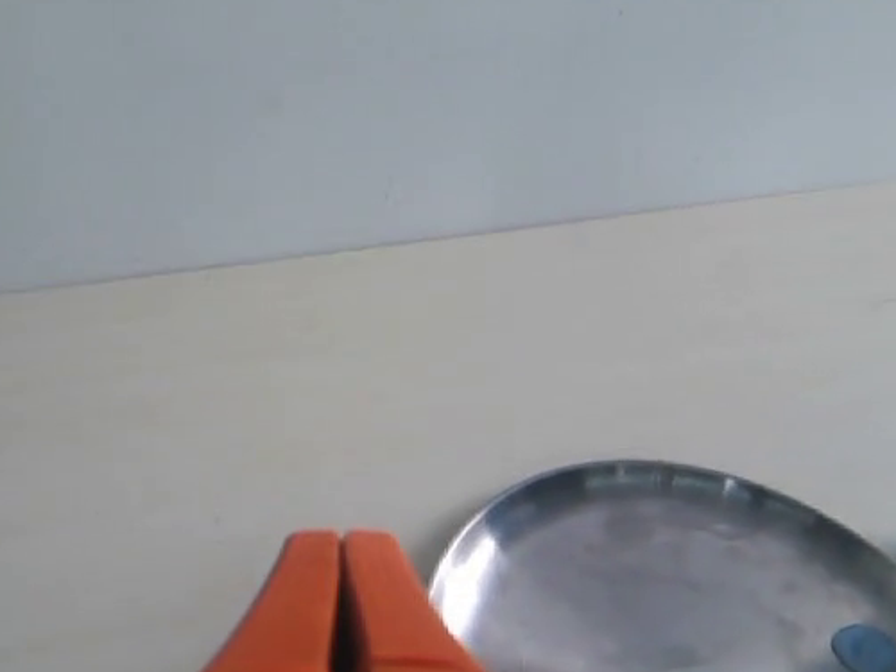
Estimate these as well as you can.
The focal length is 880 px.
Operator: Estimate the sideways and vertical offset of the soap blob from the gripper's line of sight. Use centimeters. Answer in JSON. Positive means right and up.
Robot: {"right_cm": 24.5, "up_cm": -20.0}
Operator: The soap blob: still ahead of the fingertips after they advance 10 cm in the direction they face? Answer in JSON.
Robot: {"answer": true}
